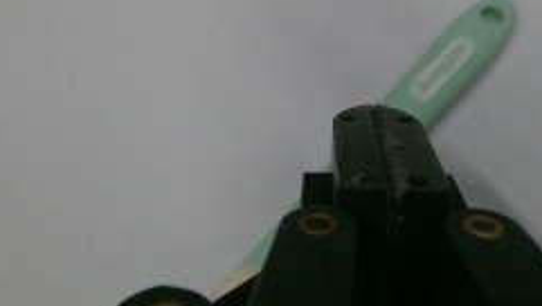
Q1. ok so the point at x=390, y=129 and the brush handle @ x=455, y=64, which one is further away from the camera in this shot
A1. The brush handle @ x=455, y=64.

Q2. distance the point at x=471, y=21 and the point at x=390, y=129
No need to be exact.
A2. 0.08 m.

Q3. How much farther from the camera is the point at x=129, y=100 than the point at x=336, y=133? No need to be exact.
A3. 0.07 m.

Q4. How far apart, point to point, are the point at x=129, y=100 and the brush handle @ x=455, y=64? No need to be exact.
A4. 0.10 m.

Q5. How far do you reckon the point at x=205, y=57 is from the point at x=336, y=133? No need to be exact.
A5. 0.08 m.

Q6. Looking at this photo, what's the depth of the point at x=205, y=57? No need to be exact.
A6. 0.16 m.

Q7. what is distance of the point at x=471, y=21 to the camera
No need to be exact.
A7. 0.14 m.

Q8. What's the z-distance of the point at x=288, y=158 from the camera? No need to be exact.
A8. 0.14 m.

